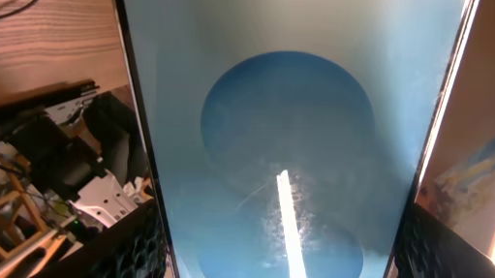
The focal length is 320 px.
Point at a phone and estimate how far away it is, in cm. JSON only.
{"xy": [295, 27], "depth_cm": 6.5}
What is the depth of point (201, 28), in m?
0.065
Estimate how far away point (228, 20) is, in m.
0.064
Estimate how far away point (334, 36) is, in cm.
6.5
